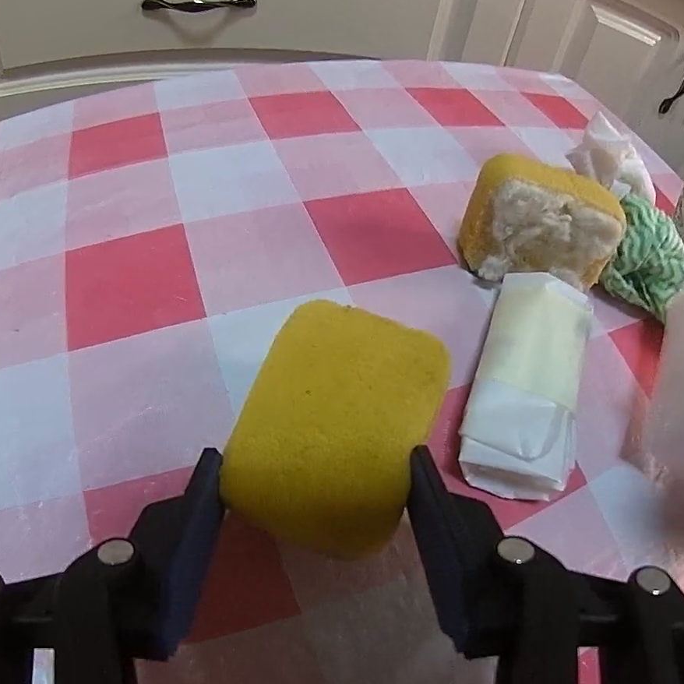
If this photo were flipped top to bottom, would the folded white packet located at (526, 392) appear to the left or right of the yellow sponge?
right
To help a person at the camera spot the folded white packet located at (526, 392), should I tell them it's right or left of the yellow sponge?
right
